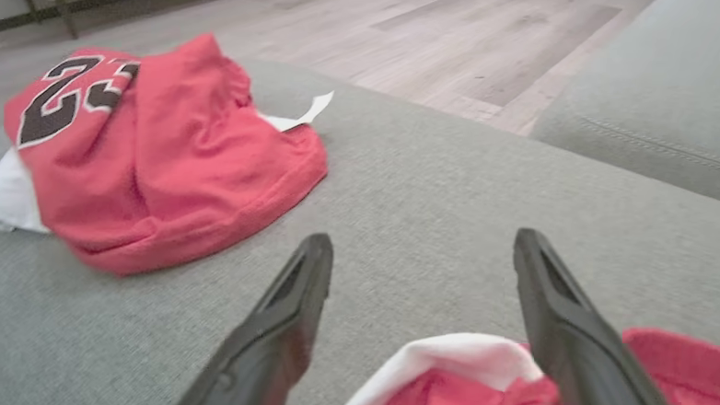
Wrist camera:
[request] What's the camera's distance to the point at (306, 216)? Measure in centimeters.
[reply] Roughly 27.0 cm.
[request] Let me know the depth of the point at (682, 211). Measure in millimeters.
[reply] It's roughly 256 mm from the lens.
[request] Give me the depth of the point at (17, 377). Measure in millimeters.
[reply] 210 mm from the camera.
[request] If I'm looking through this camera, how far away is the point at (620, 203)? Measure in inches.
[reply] It's about 10.4 in away.
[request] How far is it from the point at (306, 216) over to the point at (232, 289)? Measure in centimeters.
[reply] About 6.1 cm.
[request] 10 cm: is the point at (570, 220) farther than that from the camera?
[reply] Yep.
